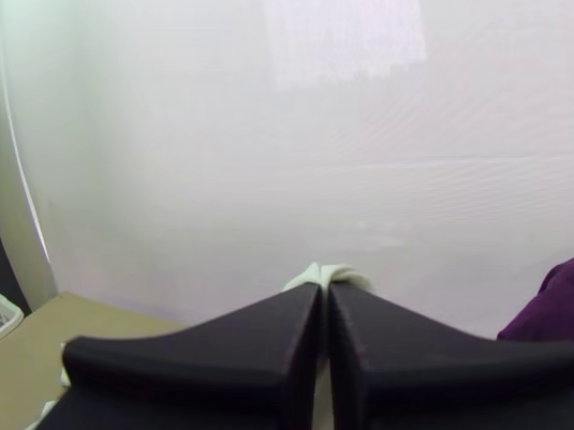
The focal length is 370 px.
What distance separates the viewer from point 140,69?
23.44 inches

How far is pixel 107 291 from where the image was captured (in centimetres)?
89.9

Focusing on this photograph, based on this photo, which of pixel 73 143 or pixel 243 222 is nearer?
pixel 243 222

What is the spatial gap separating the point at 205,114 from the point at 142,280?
0.441 meters

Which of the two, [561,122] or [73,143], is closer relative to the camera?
[561,122]

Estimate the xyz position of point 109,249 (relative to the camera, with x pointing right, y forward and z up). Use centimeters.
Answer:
(-43.0, 81.9, -8.7)

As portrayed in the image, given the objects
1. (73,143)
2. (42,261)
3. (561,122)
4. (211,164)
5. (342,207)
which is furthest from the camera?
(42,261)

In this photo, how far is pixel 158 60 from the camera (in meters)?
0.572

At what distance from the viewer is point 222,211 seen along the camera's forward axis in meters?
0.621

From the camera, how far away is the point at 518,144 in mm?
390

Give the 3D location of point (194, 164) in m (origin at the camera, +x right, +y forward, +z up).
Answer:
(-0.158, 0.612, 0.084)

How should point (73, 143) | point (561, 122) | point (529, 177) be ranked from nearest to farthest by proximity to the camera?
point (561, 122) < point (529, 177) < point (73, 143)

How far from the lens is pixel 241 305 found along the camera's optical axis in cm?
68.5

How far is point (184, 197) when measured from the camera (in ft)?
2.130

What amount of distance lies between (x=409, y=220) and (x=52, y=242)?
3.409 ft

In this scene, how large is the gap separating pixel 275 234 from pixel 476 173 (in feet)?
1.052

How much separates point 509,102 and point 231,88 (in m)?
0.393

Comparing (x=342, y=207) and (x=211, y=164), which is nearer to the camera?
(x=342, y=207)

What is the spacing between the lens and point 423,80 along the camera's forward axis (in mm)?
416

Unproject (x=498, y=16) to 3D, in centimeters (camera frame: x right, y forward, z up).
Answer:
(25.0, 34.3, 23.9)

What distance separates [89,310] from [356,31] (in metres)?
0.705

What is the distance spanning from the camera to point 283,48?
477 mm

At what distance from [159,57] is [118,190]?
30.1cm
